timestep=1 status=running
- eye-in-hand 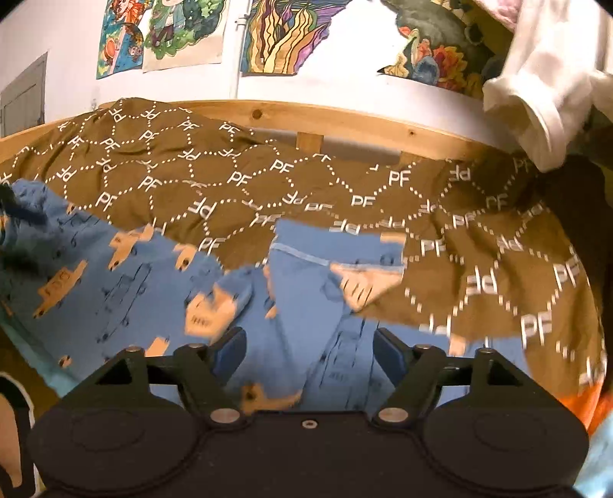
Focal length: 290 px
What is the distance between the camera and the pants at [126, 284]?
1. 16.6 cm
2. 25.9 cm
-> 2
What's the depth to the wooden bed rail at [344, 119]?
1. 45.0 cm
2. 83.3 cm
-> 1
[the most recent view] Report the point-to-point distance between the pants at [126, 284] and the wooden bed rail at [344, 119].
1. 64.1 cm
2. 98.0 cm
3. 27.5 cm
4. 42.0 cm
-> 4
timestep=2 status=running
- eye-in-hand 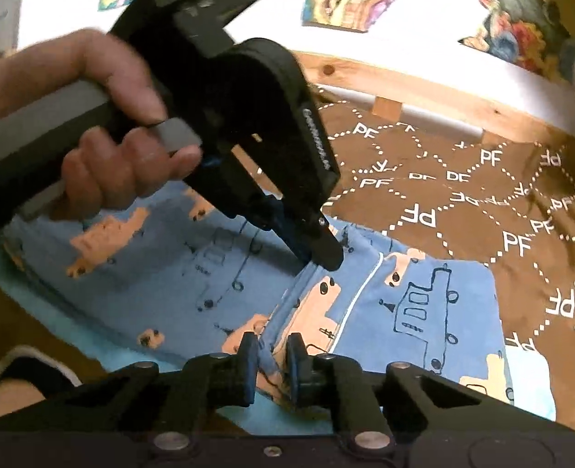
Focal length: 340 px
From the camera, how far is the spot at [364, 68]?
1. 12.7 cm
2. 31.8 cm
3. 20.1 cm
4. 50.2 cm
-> 4
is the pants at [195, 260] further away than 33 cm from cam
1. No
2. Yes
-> 1
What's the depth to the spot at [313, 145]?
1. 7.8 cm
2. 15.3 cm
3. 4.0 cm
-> 2
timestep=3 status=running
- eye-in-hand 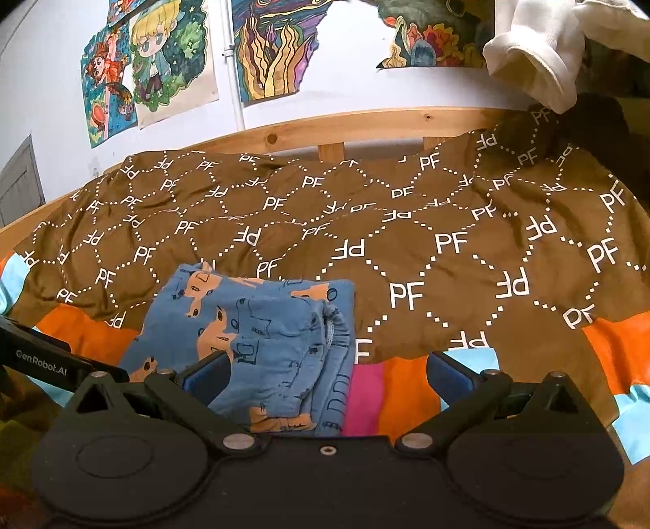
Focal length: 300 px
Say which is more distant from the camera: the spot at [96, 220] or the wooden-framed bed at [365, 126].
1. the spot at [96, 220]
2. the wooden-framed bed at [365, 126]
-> 2
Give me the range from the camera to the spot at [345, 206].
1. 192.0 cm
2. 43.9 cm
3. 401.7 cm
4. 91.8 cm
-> 2
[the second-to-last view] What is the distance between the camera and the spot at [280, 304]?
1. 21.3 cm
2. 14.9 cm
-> 1
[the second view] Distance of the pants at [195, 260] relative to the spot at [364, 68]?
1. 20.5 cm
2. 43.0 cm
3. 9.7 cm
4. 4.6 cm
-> 2
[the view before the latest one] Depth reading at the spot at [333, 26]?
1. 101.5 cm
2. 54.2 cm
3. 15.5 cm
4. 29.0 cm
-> 2
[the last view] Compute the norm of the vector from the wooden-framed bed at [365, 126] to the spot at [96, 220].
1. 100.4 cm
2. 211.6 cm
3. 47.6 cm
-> 3
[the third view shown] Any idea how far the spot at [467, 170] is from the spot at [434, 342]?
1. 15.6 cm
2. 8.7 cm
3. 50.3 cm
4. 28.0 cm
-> 4
